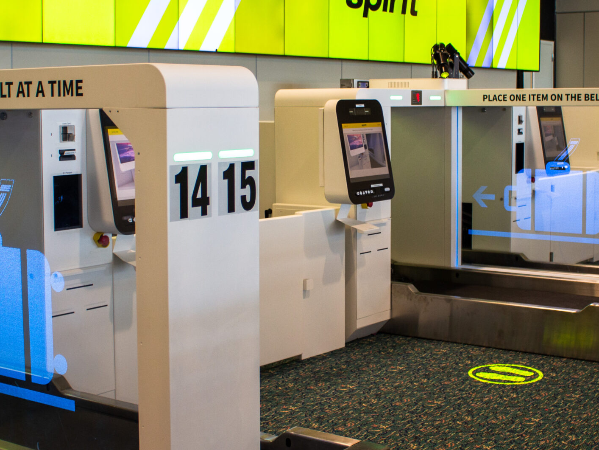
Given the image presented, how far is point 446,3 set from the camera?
33.3 ft

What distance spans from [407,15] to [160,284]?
815 cm

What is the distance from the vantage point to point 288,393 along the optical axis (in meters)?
4.11

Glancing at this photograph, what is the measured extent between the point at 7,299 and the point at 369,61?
7.04m

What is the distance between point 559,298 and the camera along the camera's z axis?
5240 millimetres

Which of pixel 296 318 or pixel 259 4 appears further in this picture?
pixel 259 4

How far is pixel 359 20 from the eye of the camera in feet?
28.9

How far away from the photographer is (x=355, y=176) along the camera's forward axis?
4.61 metres

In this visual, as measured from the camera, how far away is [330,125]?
4.57 meters

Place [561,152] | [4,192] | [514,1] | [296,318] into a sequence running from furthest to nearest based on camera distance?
[514,1] → [561,152] → [296,318] → [4,192]

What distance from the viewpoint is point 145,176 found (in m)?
1.83

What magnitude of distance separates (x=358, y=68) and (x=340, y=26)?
70 centimetres

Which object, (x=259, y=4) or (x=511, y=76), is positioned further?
(x=511, y=76)

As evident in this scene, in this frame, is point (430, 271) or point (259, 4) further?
point (259, 4)

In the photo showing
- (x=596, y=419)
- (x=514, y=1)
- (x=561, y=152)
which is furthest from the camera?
(x=514, y=1)

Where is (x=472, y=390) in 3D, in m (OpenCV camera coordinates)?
(0.79, 0.76, 4.15)

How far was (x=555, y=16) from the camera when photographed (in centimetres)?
1335

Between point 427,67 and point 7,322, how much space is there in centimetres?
812

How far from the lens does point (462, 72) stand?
20.1ft

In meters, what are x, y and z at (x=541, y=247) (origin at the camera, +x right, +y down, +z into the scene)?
(1.51, 0.14, 5.59)

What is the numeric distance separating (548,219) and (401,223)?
93 cm

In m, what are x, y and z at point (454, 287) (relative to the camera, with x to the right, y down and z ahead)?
(0.95, 0.38, 5.54)

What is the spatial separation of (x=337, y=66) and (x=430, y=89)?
3470mm
